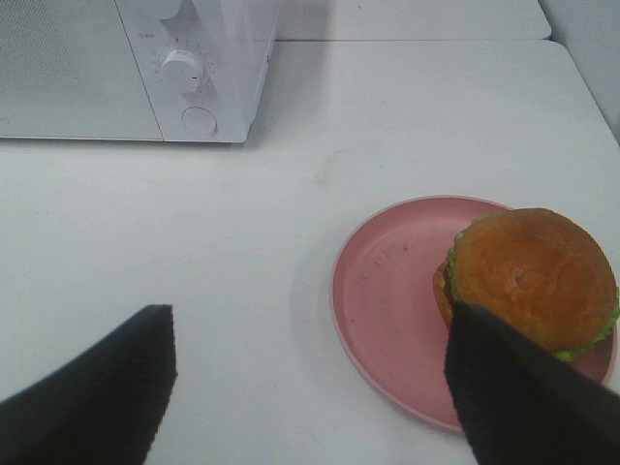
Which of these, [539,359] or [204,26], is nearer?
[539,359]

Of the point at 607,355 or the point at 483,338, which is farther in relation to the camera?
the point at 607,355

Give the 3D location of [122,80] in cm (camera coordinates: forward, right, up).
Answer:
(48.3, -18.6, 13.2)

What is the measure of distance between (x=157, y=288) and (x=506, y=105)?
44.3 centimetres

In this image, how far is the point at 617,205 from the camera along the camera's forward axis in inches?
18.34

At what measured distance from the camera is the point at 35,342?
1.298 ft

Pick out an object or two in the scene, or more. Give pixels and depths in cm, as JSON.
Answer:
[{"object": "burger", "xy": [533, 263], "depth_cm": 30.5}]

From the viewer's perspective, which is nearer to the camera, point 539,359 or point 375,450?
point 539,359

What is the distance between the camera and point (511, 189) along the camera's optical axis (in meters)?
0.486

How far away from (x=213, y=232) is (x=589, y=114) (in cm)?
44.4

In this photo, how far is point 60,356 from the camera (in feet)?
1.266

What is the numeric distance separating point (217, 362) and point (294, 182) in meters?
0.205

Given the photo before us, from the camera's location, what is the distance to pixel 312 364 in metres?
0.370

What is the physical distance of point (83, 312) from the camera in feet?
1.352

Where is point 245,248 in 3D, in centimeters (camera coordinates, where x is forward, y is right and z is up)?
(45.1, -6.0, -3.2)

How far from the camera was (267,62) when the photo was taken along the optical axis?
24.72 inches

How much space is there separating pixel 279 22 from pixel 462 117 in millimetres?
336

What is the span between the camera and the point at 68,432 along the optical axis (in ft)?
0.230
